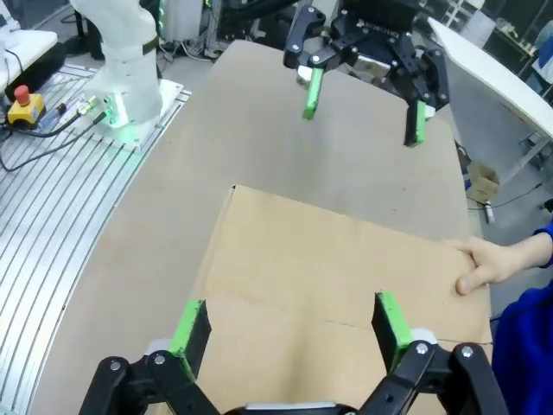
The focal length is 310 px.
Tell me the distance from the viewpoint to the red stop button at x=22, y=92. In inches, please. 19.9
Which is at a greater distance from the camera, point x=519, y=264 or the ribbed metal plate at x=51, y=243? ribbed metal plate at x=51, y=243
Compare the depth of point x=316, y=16 and point x=18, y=163. Which is farther? point x=18, y=163
Work out whether point x=428, y=353 or point x=59, y=175 is the more distant one. point x=59, y=175
What's the distance from my viewpoint to point x=176, y=80? In inches, please. 69.7
Find the depth of point x=399, y=327. In inches, please. 4.2
Using depth, how far is point x=18, y=163 from point x=59, y=175? In inches, please. 5.0
